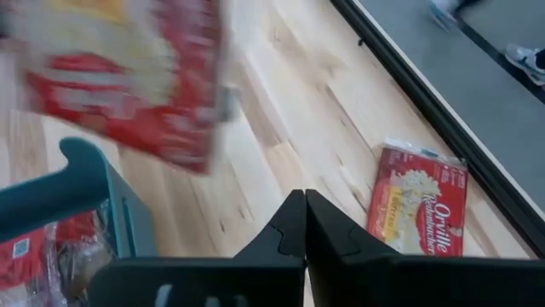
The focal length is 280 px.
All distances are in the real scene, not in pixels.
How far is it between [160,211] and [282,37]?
32.5cm

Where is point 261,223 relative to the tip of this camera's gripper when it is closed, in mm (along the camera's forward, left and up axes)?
(215, 27, -61)

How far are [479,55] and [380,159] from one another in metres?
1.767

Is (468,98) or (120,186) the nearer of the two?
(120,186)

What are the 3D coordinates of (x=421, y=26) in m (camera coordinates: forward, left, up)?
(1.759, -0.933, 0.821)

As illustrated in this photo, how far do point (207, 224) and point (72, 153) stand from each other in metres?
0.152

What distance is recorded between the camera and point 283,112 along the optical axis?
0.391 m

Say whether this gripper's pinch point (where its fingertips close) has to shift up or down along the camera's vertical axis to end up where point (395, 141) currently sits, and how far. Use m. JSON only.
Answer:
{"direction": "up", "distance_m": 0.038}

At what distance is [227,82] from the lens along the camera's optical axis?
16.39 inches

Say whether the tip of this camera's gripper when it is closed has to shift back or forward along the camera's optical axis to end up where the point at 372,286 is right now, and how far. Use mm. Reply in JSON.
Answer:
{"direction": "back", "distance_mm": 63}

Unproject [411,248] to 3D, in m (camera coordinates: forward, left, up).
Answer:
(0.300, -0.148, -0.101)

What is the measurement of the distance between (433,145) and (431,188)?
0.236 feet

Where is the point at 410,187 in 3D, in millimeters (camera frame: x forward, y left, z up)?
(330, -161, -37)

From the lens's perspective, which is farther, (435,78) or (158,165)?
(435,78)

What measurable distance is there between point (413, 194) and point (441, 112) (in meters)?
0.133

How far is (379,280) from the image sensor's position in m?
0.043

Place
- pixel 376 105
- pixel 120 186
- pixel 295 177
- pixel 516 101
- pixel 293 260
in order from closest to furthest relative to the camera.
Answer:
pixel 293 260
pixel 120 186
pixel 295 177
pixel 376 105
pixel 516 101

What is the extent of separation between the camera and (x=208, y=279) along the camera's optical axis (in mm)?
34

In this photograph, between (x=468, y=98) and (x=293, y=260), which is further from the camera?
(x=468, y=98)

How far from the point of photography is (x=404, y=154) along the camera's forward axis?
34.8 cm

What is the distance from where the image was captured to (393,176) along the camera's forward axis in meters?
0.336

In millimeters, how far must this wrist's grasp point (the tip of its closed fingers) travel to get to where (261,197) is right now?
233

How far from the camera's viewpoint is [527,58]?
5.302 ft

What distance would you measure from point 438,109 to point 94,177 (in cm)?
43.1

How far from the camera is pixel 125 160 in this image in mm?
361

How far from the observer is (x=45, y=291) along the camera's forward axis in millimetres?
216

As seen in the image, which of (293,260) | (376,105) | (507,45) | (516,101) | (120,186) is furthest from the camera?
(507,45)
